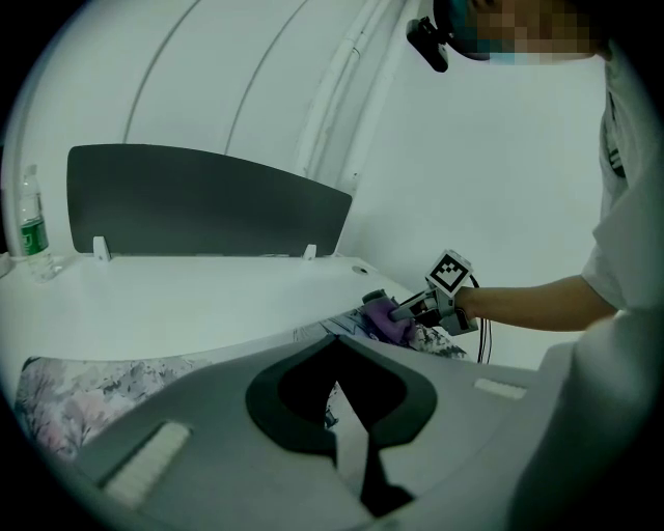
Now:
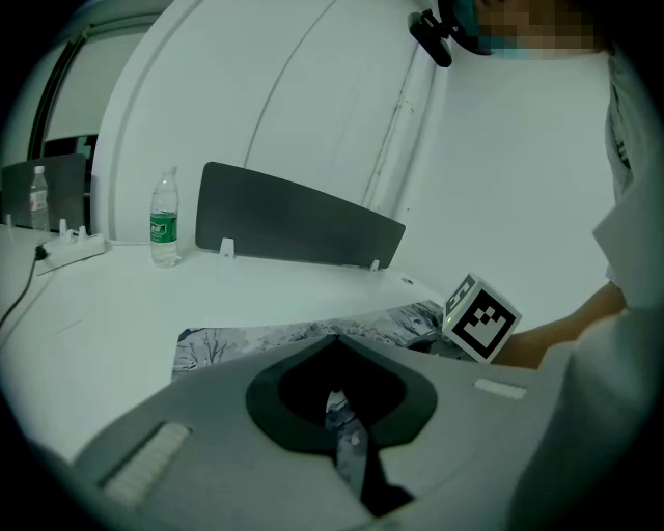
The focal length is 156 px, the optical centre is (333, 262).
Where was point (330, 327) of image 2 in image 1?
[161, 372]
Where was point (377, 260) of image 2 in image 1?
[313, 245]
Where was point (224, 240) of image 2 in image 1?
[95, 239]
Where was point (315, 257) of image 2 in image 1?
[211, 248]
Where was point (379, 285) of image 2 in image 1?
[308, 282]
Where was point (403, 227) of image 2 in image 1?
[349, 198]
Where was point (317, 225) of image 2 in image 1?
[201, 200]
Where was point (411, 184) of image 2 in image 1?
[360, 141]
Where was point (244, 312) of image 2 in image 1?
out of view
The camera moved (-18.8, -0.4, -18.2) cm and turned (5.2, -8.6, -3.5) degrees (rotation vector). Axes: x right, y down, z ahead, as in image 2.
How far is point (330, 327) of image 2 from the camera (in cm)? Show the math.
Same point in image 1: (161, 372)
Lens distortion: too large to triangulate
Depth ≈ 30.3 cm
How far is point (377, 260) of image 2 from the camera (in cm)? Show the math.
Same point in image 1: (313, 245)
Lens distortion: small
Corrected for the turn = (313, 245) rotated by (-5.2, 8.6, 3.5) degrees = (337, 259)
Disparity in x = 337 − 377 = -40 px
Pixels from centre = 337 − 333 = 4 px
Depth = (focal length × move right − pixels from centre × move ahead) ÷ disparity = (156 × (-18.8) − 4 × (-18.2)) ÷ (-40) = (-2932.8 − (-72.8)) ÷ (-40) = -2860 ÷ (-40) = 71.5 cm
